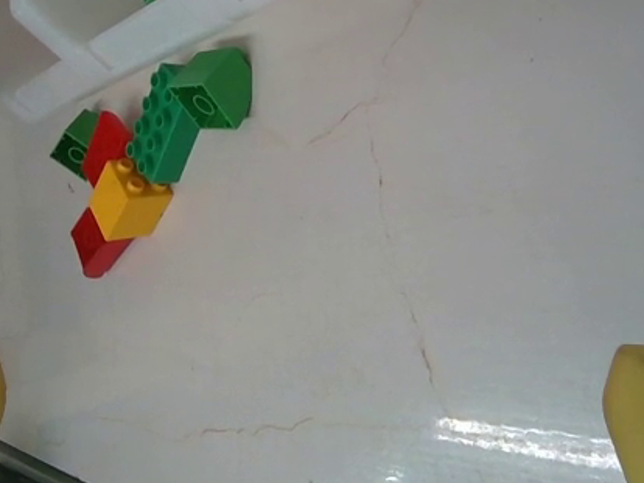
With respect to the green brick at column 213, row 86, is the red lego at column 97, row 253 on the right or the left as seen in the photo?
left
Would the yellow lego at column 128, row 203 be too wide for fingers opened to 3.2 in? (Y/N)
N
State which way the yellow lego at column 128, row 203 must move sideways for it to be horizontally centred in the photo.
right
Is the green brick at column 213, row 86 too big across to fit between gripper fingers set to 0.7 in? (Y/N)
Y
